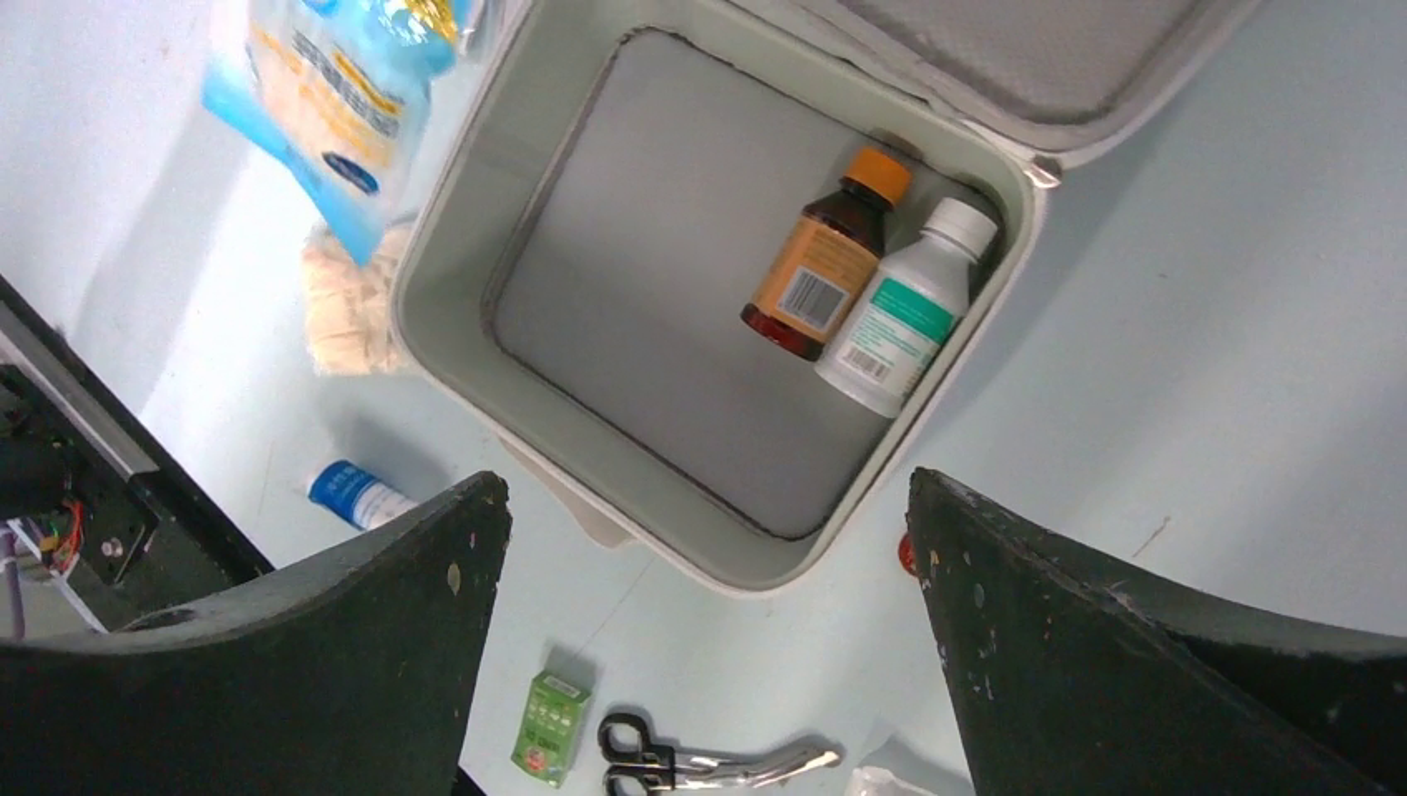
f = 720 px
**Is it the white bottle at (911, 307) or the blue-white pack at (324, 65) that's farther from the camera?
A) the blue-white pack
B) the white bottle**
B

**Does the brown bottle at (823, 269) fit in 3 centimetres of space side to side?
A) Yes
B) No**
B

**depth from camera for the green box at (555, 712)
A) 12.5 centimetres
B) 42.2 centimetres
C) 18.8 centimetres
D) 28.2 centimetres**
B

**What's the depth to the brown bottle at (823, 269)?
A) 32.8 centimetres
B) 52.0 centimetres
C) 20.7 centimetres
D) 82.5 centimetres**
A

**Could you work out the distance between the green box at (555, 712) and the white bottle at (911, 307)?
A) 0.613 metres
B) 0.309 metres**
B

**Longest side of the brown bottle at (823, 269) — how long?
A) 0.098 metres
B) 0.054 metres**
A

